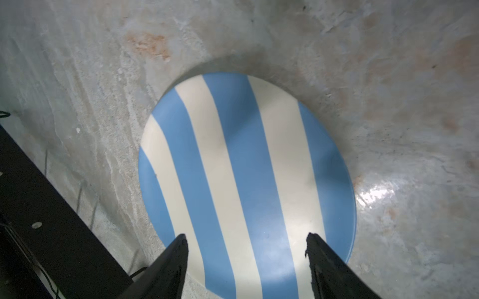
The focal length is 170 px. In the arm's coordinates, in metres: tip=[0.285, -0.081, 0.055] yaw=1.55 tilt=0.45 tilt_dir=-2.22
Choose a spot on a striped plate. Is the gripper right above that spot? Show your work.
Striped plate: at (245, 182)
Spot straight below the gripper: (267, 200)
Offset right in the picture ~ -0.019 m
Offset up in the picture ~ 0.013 m
Picture right, in the arm's axes = (cos(yaw), sin(yaw)) = (cos(1.55), sin(1.55)) = (0.021, 1.000)
Picture up, in the arm's axes = (-sin(yaw), cos(yaw)) = (-1.000, 0.021)
Move = offset right * picture right + offset up * picture up = -0.019 * (0.021, 1.000) + 0.013 * (-1.000, 0.021) = (-0.013, -0.019) m
Target = tip + move = (0.285, -0.081) + (-0.013, -0.019) = (0.272, -0.100) m
Length of the move = sqrt((-0.013)**2 + (-0.019)**2) = 0.023 m
Lined up (within 0.02 m)? 0.023 >= 0.02, so no
